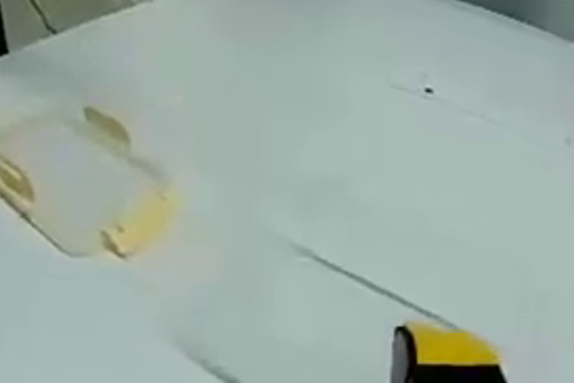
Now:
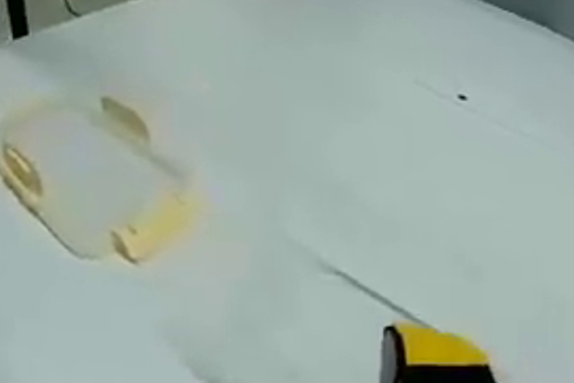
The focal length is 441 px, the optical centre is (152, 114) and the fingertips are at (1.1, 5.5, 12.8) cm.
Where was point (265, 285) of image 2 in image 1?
[249, 273]
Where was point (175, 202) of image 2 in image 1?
[159, 200]
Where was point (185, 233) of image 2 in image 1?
[170, 229]
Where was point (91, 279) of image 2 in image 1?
[82, 275]
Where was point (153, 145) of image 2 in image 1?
[134, 149]
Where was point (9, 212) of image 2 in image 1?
[0, 217]
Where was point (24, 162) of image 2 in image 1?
[14, 170]
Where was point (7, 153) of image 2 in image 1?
out of view
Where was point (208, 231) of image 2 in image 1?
[191, 226]
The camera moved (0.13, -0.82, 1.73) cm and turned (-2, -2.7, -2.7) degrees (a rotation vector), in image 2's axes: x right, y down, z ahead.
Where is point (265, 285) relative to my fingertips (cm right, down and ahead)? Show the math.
Match in image 1: (249, 273)
Lens distortion: too large to triangulate
Depth by eye ≈ 24.8 cm
Right of the camera ≈ 6.8 cm
Down from the camera ≈ 10.4 cm
From the fingertips = (right, down, depth) - fingertips = (6.8, 10.4, 24.8) - (1.1, 5.5, 12.8) = (5.7, 4.9, 12.0) cm
Between the fingers? no
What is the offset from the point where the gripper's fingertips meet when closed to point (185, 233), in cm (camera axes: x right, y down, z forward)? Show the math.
Match in image 1: (170, 229)
Lens distortion: small
Corrected for the turn = (170, 229) rotated by (2, 2.7, 2.7) degrees = (186, 214)
Shift in y = 214 - 233 = -19 px
Pixels from centre = 214 - 114 = 100 px
Depth = (focal length · move down - pixels from centre · move ahead) / shift = (441 · (-0.82) - 100 · 1.73) / (-19) = (-361.62 - 173) / (-19) = -534.62 / (-19) = 28.1 cm
Right of the camera ≈ 2.2 cm
Down from the camera ≈ 7.8 cm
From the fingertips = (right, down, depth) - fingertips = (2.2, 7.8, 28.1) - (1.1, 5.5, 12.8) = (1.1, 2.3, 15.3) cm
Between the fingers? no
